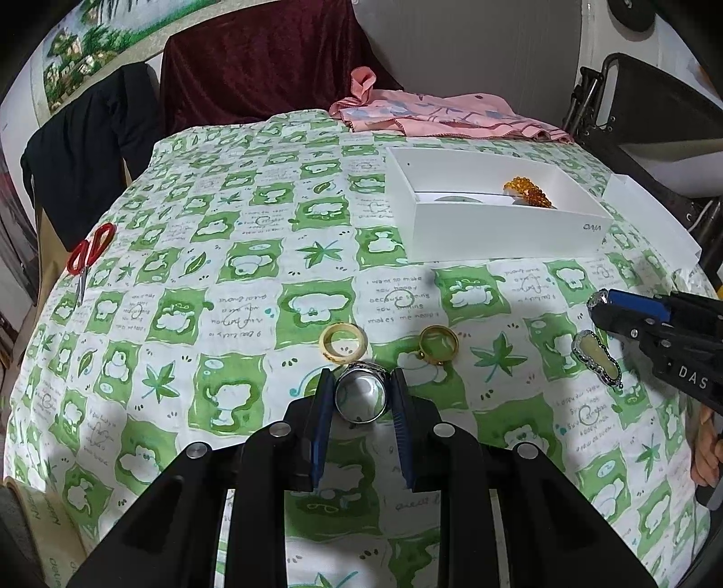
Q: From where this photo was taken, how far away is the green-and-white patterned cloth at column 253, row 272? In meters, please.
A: 0.175
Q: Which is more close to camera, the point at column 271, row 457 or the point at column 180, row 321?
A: point at column 271, row 457
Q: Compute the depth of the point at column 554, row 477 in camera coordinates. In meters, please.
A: 0.052
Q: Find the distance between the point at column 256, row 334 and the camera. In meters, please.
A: 0.145
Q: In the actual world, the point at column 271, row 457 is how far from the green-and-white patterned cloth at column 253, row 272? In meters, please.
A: 0.136
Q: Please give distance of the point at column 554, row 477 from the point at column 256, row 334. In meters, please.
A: 0.149
